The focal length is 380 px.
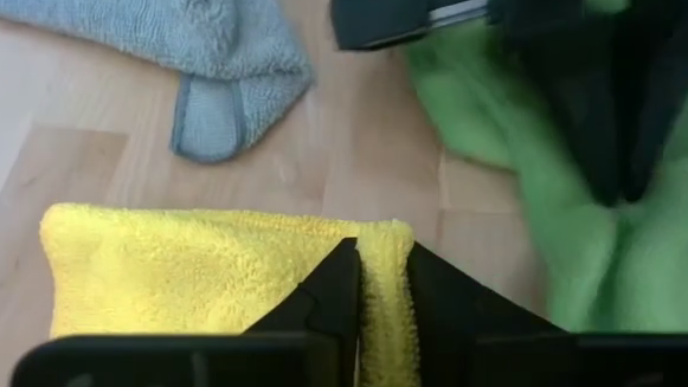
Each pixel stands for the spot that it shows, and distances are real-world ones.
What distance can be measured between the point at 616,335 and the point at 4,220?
0.211 m

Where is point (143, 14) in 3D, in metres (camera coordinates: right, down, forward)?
(-0.091, -0.081, 0.172)

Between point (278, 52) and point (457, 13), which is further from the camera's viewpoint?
point (278, 52)

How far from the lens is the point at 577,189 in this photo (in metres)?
0.143

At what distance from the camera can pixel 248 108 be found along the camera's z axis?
166mm

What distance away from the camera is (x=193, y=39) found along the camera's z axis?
16.5 cm

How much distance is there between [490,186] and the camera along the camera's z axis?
15.7cm

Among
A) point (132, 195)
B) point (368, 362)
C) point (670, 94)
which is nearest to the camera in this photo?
point (368, 362)

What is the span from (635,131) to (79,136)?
0.738ft

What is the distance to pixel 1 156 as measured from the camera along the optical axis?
17.2 cm

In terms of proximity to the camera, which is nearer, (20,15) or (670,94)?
(670,94)

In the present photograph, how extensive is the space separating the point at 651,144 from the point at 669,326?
64mm

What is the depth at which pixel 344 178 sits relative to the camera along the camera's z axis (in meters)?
0.161

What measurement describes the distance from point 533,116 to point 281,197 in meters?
0.107

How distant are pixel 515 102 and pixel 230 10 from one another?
0.127m

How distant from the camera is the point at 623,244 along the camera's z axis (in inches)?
5.51

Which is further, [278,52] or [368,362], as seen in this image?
[278,52]

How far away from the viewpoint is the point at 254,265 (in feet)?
0.365

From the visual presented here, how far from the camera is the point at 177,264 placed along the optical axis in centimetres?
11.3

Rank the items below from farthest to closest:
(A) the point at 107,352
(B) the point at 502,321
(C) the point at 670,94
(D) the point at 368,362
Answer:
(C) the point at 670,94
(D) the point at 368,362
(B) the point at 502,321
(A) the point at 107,352

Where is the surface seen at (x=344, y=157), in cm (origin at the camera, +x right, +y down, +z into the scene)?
(0.0, -1.5, 16.5)

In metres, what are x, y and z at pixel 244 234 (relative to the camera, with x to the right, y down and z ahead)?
(-0.030, 0.012, 0.114)

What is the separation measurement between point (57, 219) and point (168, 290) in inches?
1.83
